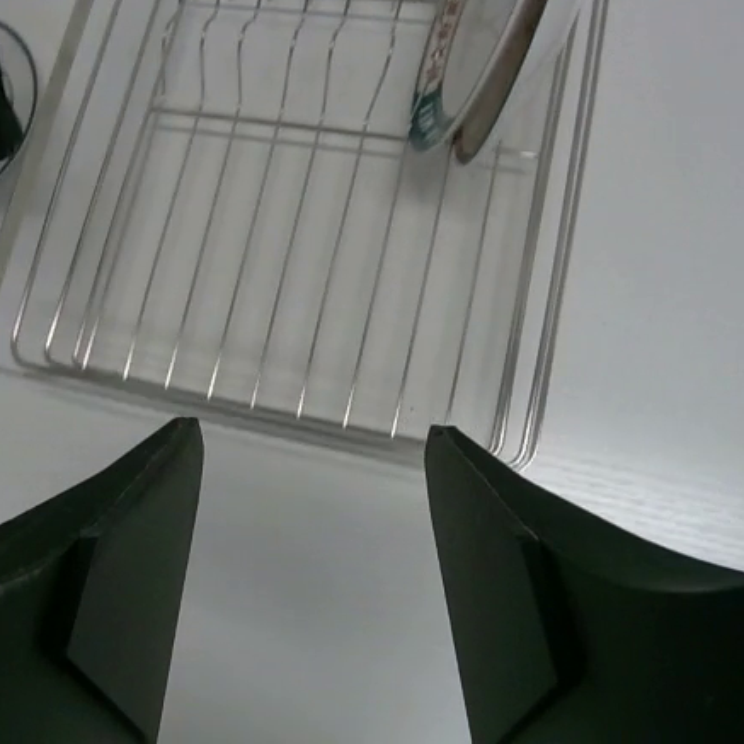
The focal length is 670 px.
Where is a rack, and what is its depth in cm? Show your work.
Pixel: (230, 242)
Opposite edges: (40, 126), (571, 211)
Apparent size = √((571 - 40)² + (211 - 126)²) = 538 px
True size ≈ 40.1 cm
Depth = focal length × true size / apparent size = 670 × 40.1 / 538 = 49.9 cm
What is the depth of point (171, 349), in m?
0.457
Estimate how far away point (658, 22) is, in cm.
45.3
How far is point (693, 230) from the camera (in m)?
0.416
